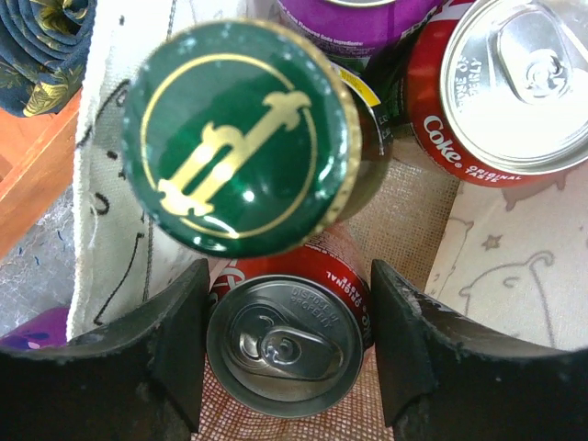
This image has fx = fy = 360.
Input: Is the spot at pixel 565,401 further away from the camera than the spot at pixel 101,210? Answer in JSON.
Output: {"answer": false}
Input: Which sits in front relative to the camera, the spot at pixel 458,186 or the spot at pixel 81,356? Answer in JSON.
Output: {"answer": "spot at pixel 81,356"}
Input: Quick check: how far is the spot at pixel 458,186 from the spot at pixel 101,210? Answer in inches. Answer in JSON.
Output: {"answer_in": 7.7}
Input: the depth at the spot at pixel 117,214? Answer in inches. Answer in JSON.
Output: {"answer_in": 3.2}
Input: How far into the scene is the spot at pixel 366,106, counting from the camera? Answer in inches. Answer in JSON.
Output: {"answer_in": 3.8}
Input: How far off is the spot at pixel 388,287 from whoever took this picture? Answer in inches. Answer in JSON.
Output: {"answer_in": 4.3}
